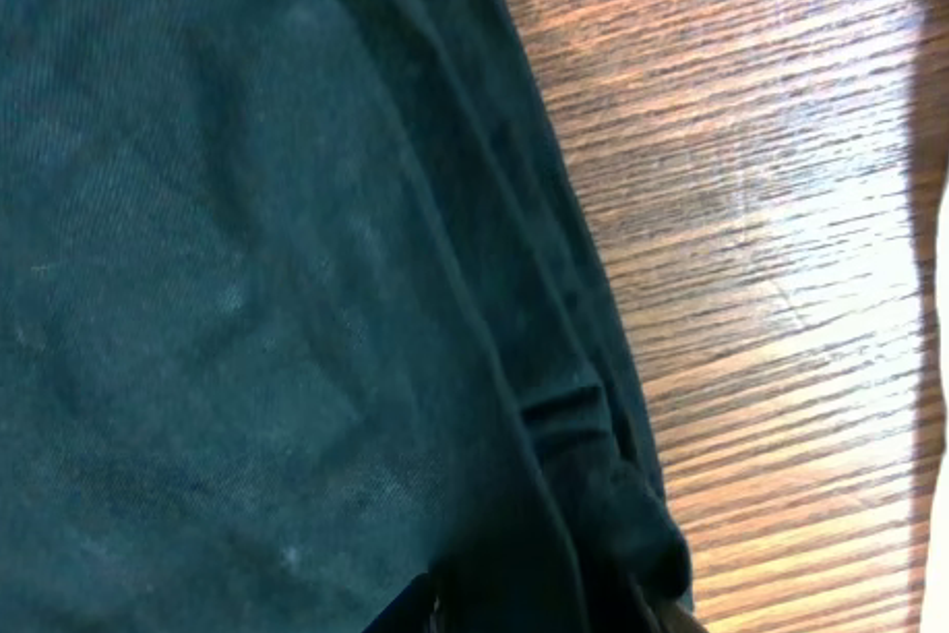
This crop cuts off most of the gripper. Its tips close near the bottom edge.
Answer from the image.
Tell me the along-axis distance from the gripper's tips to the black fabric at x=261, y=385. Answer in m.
0.019 m.
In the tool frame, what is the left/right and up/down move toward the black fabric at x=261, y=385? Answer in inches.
1.7 in left / 1.0 in up.
